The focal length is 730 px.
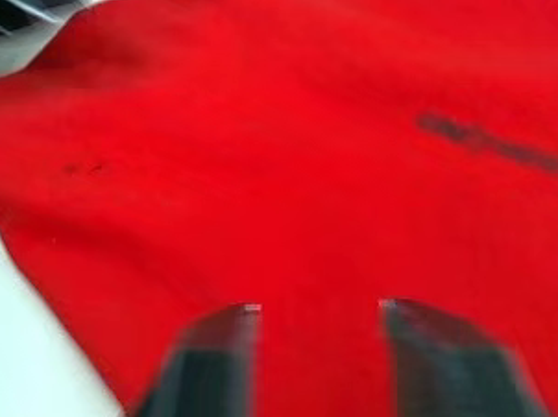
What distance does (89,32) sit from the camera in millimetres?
274

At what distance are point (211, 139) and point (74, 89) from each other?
6.0cm

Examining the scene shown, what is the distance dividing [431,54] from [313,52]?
1.49 inches

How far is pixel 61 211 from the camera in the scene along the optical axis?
0.218 metres

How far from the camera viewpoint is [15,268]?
21.0 centimetres

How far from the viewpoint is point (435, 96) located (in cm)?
21.7

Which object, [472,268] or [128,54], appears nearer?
[472,268]

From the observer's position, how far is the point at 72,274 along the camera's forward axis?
0.202m

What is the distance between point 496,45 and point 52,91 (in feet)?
0.487

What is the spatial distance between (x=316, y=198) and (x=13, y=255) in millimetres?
90

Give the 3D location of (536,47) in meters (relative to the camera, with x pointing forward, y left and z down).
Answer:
(0.228, -0.079, -0.049)

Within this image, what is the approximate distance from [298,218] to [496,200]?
51 mm

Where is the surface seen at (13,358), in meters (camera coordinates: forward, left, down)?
(0.188, 0.070, 0.040)

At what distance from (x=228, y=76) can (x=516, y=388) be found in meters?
0.190

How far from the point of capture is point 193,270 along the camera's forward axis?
19.1 cm

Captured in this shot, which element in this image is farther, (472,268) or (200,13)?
(200,13)

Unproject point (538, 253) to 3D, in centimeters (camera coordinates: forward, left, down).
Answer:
(16.2, -5.8, 1.0)

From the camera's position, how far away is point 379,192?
0.636 feet

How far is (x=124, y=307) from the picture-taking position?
188 mm

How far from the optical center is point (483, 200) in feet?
0.597
